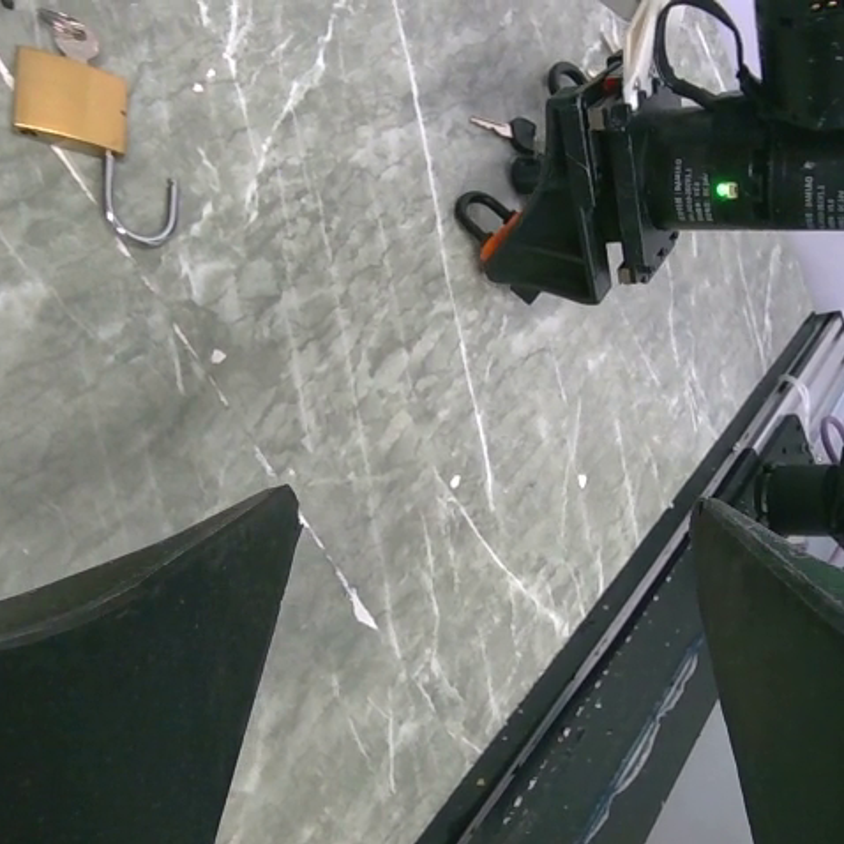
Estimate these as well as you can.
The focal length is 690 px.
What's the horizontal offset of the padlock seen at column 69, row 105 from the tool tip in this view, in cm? The left/right displacement of the padlock seen at column 69, row 105 relative to the tool tip is 16.8 centimeters to the left.
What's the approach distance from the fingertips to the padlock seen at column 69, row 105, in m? Counting only the direction the gripper points, the padlock seen at column 69, row 105 is ahead of the jaw tips by 0.177 meters.
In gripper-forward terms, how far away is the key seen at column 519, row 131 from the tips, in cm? The gripper's remaining advance to be level with the key seen at column 519, row 131 is 34.7 centimeters.
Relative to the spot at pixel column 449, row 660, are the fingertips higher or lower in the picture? In the picture, the fingertips appear higher than the spot at pixel column 449, row 660.
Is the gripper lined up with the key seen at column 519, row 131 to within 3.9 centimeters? no
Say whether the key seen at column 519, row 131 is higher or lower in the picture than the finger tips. In the picture, the key seen at column 519, row 131 appears higher than the finger tips.
